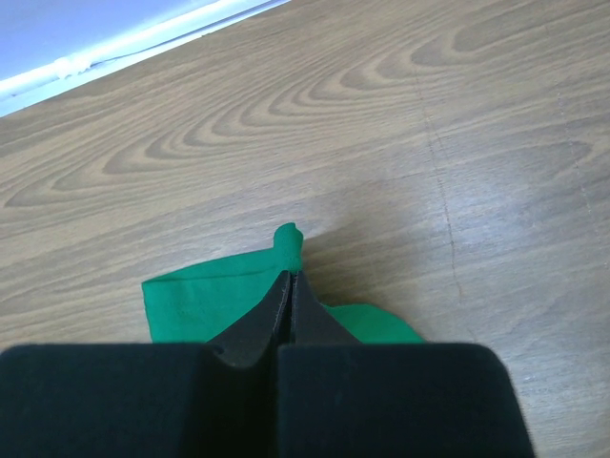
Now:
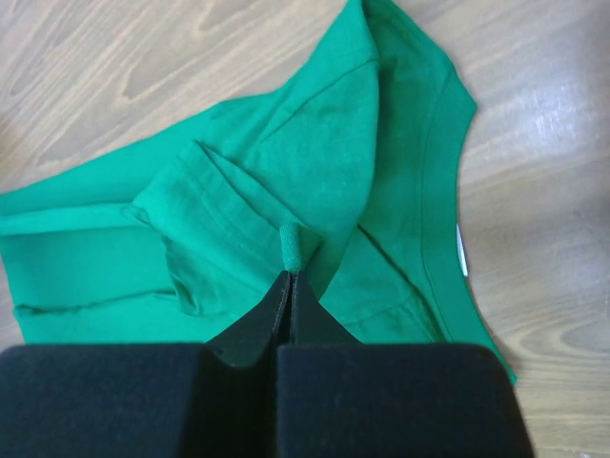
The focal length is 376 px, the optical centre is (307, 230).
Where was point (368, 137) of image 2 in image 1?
out of view
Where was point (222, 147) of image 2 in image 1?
out of view
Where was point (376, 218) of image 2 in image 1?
out of view
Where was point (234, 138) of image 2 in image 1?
out of view
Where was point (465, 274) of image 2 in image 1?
out of view
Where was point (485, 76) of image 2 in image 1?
out of view
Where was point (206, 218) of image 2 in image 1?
out of view
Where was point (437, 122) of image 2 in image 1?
out of view
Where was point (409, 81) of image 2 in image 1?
out of view
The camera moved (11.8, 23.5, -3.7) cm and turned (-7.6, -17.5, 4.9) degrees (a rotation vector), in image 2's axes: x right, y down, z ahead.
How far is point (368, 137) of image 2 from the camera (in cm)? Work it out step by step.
In image 1: out of view, so can't triangulate
Estimated depth ≈ 23.1 cm
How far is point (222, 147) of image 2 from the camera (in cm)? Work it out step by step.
In image 1: out of view, so can't triangulate
Estimated depth ≈ 29.0 cm
